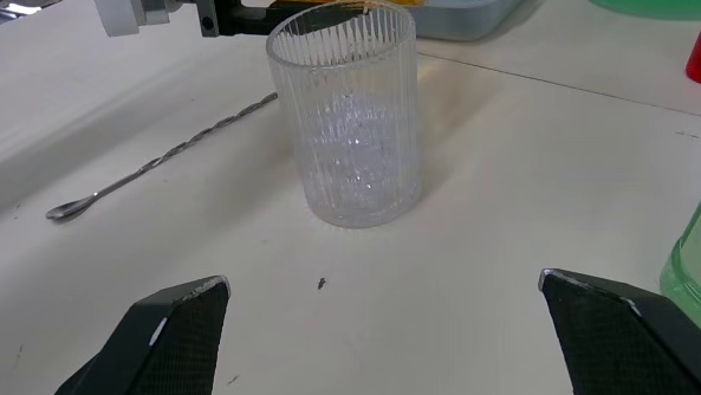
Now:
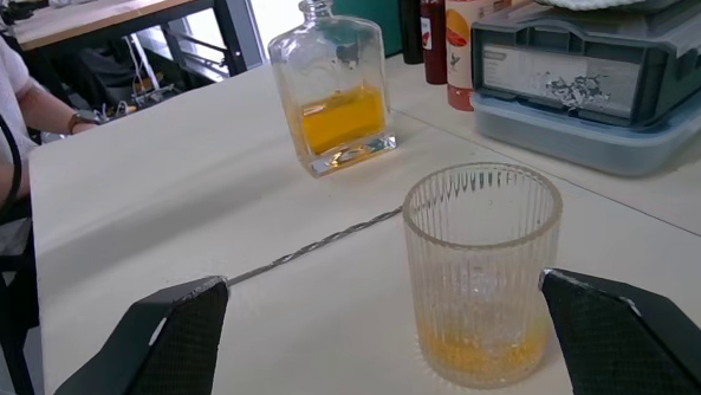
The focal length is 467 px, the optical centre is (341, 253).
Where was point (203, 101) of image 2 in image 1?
[17, 26]
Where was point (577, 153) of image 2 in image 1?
[423, 24]
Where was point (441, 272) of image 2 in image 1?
[313, 104]
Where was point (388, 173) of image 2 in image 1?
[246, 69]
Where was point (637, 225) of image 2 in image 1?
[482, 78]
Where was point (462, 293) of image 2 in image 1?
[337, 123]
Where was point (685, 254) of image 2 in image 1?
[522, 93]
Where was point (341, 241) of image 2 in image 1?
[210, 135]
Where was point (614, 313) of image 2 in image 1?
on the gripper
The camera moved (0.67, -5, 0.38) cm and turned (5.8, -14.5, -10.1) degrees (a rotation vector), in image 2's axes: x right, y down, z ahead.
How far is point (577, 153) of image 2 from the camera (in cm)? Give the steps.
Match in image 1: (423, 24)
Lens distortion: small
With the camera's turn undone = (423, 24) rotated by (-5.8, 14.5, 10.1) degrees = (584, 92)
Parallax in y = 92 - 153 = -61 px
Pixels from centre = 92 - 253 = -161 px
Depth = (focal length × move down - pixels from centre × move ahead) / parallax = (467 × (-5) - (-161) × 0.38) / (-61) = (-2335 - (-61.18)) / (-61) = -2273.82 / (-61) = 37.3 cm
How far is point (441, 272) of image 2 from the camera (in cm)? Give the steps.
Match in image 1: (313, 104)
Lens distortion: small
With the camera's turn undone = (313, 104) rotated by (-5.8, 14.5, 10.1) degrees = (454, 160)
Parallax in y = 160 - 272 = -112 px
Pixels from centre = 160 - 253 = -93 px
Depth = (focal length × move down - pixels from centre × move ahead) / parallax = (467 × (-5) - (-93) × 0.38) / (-112) = (-2335 - (-35.34)) / (-112) = -2299.66 / (-112) = 20.5 cm
